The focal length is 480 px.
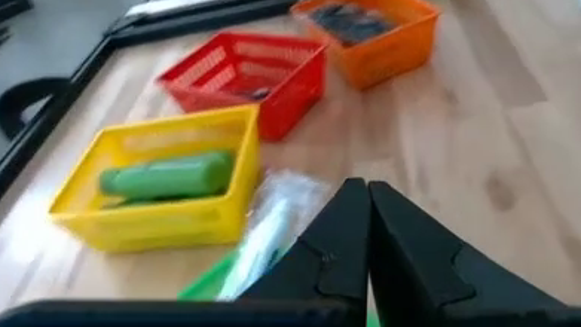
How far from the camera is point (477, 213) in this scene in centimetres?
33.7

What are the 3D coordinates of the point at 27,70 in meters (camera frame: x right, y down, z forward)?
(-1.665, -0.594, 3.119)

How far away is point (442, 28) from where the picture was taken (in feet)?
1.799

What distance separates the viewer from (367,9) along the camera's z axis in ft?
1.859

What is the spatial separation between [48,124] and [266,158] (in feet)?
1.023

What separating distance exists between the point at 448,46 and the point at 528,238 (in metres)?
0.271

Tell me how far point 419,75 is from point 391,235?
437mm

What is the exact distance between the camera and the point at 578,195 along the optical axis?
32.3 cm

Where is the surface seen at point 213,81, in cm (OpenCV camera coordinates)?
(-8.6, -9.3, 54.2)

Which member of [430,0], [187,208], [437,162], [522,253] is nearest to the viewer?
[522,253]

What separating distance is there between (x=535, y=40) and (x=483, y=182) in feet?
0.712

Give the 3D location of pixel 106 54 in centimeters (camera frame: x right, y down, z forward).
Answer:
(-27.7, -16.6, 73.4)

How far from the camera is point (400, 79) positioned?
0.489 metres

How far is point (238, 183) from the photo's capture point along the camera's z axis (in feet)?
1.174

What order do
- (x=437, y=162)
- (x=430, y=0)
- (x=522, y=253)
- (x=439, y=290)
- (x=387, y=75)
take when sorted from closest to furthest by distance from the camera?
(x=439, y=290) < (x=522, y=253) < (x=437, y=162) < (x=387, y=75) < (x=430, y=0)

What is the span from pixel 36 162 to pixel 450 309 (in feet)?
1.901

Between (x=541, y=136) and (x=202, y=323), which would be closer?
(x=202, y=323)

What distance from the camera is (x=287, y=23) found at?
66.9 cm

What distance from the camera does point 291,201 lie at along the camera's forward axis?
0.907 feet

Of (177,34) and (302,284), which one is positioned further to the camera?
(177,34)

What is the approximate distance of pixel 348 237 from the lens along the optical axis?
7.6 centimetres

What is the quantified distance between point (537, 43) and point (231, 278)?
0.396m

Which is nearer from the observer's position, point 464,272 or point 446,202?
point 464,272
